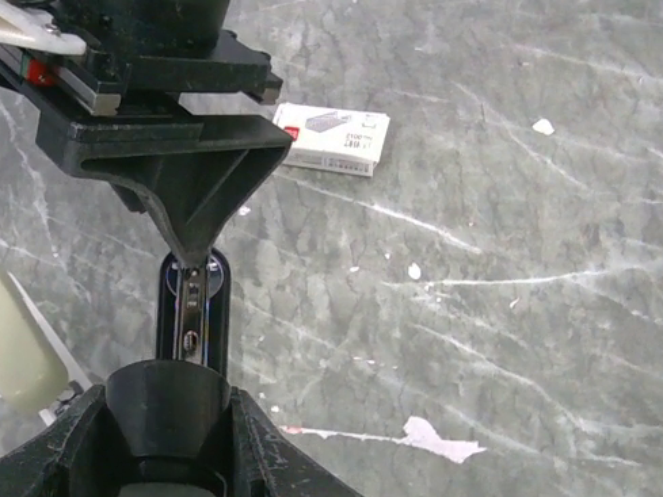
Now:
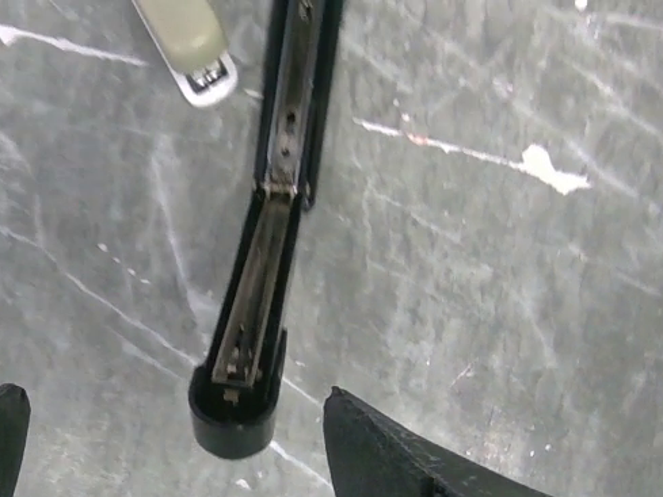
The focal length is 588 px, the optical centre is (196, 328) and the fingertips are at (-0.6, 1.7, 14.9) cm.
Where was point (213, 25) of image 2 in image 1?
[45, 366]
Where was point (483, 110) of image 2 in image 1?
[351, 388]
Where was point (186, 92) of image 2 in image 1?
[46, 419]
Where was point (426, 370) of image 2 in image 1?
out of view
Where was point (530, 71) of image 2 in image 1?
[387, 342]
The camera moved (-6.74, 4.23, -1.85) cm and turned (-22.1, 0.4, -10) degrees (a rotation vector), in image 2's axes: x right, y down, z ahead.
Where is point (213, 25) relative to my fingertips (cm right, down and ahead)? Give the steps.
Match in image 1: (45, 366)
Lens distortion: small
With the camera's turn undone = (45, 366) rotated by (22.1, -0.4, 10) degrees = (47, 103)
Disparity in x = 47 - 213 = -166 px
Pixels from centre = 47 - 196 = -149 px
Depth = (focal length · move right - pixels from centre · move ahead) / disparity = (588 · (-6.74) - (-149) · (-1.85)) / (-166) = (-3963.12 - 275.65) / (-166) = -4238.77 / (-166) = 25.5 cm
Right of the camera ≈ 0.7 cm
Down from the camera ≈ -13.3 cm
From the fingertips = (right, down, depth) - fingertips = (0.7, -13.3, 25.5) - (-0.6, 1.7, 14.9) = (1.3, -15.0, 10.6) cm
Between the fingers? no
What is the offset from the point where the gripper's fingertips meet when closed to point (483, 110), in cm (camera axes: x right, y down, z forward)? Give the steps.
Match in image 1: (351, 388)
Lens distortion: small
With the camera's turn undone = (351, 388) rotated by (22.1, -0.4, 10) degrees = (358, 185)
Disparity in x = 358 - 483 = -125 px
Pixels from centre = 358 - 196 = 162 px
Depth = (focal length · move right - pixels from centre · move ahead) / disparity = (588 · (-6.74) - 162 · (-1.85)) / (-125) = (-3963.12 - (-299.7)) / (-125) = -3663.42 / (-125) = 29.3 cm
Right of the camera ≈ 14.5 cm
Down from the camera ≈ -11.0 cm
From the fingertips = (right, down, depth) - fingertips = (14.5, -11.0, 29.3) - (-0.6, 1.7, 14.9) = (15.1, -12.7, 14.4) cm
Between the fingers? no
